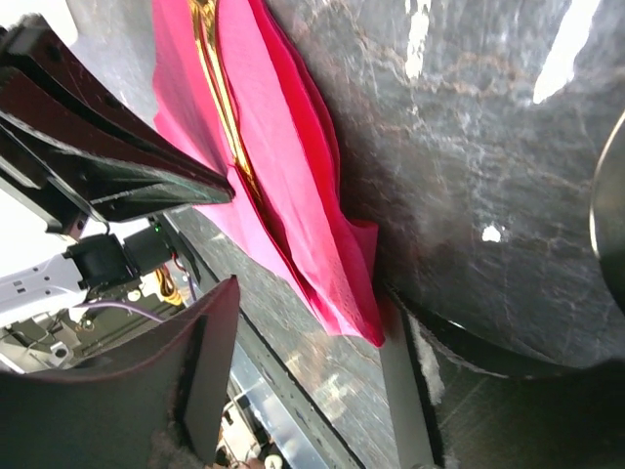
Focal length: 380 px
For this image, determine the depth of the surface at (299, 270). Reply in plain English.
I'd estimate 193 millimetres.

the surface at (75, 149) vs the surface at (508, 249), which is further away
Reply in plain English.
The surface at (75, 149) is further away.

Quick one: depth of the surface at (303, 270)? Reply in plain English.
About 174 millimetres.

